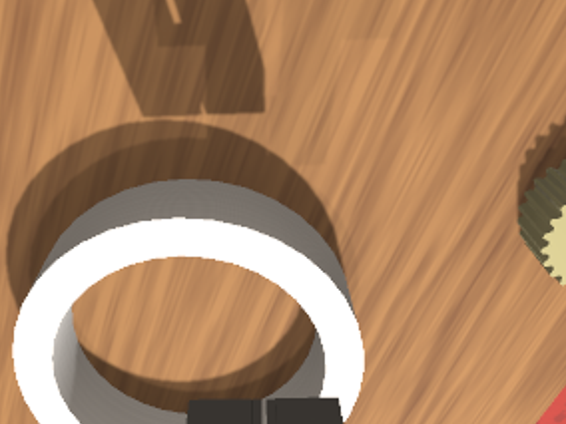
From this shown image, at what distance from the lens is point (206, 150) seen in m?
0.174

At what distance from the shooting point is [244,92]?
0.168 metres

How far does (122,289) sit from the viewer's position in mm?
191

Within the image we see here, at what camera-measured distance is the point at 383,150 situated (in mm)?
177

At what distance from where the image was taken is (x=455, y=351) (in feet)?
0.682

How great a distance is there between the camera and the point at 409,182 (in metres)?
0.181

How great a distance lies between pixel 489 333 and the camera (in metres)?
0.205
